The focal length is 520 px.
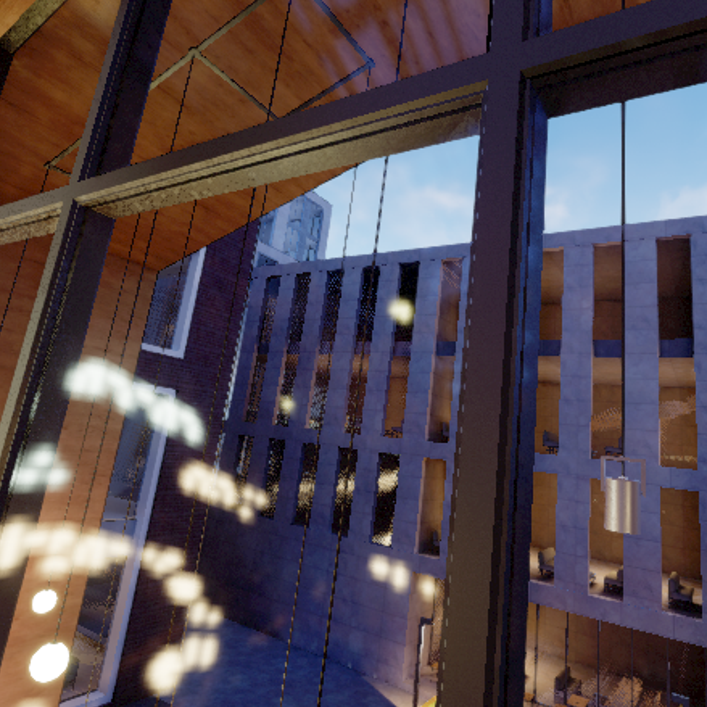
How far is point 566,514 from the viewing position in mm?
16491

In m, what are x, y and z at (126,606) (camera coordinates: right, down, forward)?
(-6.51, 7.27, 16.17)

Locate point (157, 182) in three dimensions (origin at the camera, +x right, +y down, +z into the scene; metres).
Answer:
(-0.75, -0.66, 2.00)

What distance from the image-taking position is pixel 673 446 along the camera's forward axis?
20838 mm

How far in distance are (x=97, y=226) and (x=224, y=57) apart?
98.7 inches

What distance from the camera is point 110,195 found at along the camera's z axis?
219 centimetres

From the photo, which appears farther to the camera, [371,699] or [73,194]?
[371,699]

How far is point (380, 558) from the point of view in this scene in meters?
20.0

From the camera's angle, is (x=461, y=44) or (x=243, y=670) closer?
(x=461, y=44)

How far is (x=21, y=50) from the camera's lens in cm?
393

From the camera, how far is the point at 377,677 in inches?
754

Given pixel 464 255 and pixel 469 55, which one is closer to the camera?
pixel 469 55

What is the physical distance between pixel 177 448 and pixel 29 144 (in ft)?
44.7

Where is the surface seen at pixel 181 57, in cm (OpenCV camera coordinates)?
(-137, -239, 408)

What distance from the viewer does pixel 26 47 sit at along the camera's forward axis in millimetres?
3905

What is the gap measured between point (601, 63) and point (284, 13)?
3509 millimetres

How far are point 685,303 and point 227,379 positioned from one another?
63.7ft

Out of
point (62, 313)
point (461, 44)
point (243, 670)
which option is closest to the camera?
point (62, 313)

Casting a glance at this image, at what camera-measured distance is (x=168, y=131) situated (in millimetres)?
4812

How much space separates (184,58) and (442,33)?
82.7 inches

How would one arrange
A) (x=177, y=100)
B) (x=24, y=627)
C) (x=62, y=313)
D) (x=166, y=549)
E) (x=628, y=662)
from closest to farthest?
(x=62, y=313), (x=177, y=100), (x=24, y=627), (x=166, y=549), (x=628, y=662)

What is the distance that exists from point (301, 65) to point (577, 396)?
15.5 metres

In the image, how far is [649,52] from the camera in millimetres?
1011
